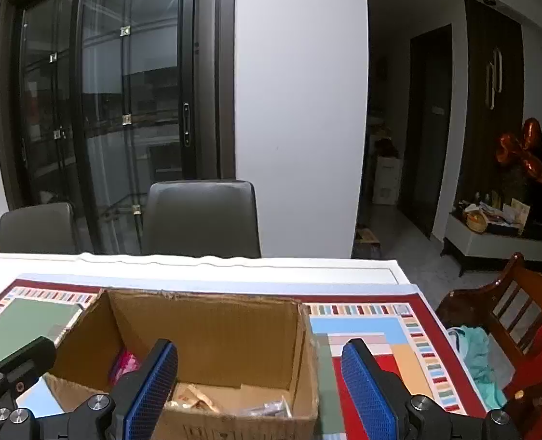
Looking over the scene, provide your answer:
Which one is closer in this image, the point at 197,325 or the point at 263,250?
the point at 197,325

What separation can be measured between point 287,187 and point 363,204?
2.263 m

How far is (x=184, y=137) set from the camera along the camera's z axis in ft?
4.501

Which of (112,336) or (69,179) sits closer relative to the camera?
(112,336)

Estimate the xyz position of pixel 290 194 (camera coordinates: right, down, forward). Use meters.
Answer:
(0.088, -0.117, 1.376)

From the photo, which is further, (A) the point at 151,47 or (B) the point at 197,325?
(A) the point at 151,47

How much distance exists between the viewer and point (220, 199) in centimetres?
91.4

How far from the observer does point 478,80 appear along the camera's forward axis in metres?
1.713

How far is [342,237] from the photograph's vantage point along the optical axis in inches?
57.09

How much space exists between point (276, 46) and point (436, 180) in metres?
2.052

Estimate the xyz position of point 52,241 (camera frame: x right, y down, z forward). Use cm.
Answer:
(-67.8, 4.1, 74.4)

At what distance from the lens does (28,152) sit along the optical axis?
1431mm

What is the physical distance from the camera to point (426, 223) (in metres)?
2.643

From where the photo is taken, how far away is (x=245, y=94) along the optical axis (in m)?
1.216

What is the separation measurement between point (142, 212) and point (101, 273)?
40.90 inches

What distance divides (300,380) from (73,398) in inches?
8.34

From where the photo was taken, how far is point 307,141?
4.229 feet
